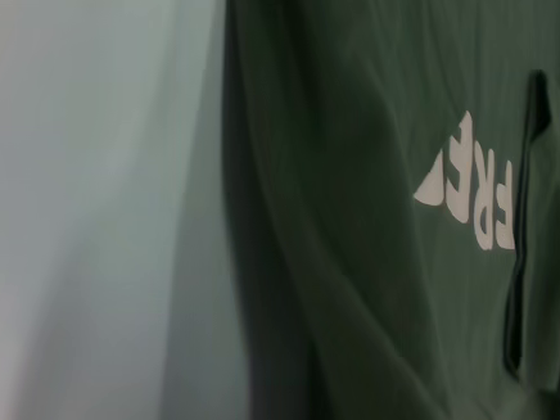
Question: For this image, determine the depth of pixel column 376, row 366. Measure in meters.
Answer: Its depth is about 0.198 m.

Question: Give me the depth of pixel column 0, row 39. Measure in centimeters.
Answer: 12.6 cm from the camera.

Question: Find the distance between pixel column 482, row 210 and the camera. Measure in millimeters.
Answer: I'd estimate 368 mm.

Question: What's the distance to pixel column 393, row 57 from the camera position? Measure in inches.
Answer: I'd say 10.6 in.

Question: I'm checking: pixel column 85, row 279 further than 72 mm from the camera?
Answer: Yes

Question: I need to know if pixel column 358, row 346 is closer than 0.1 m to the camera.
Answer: No

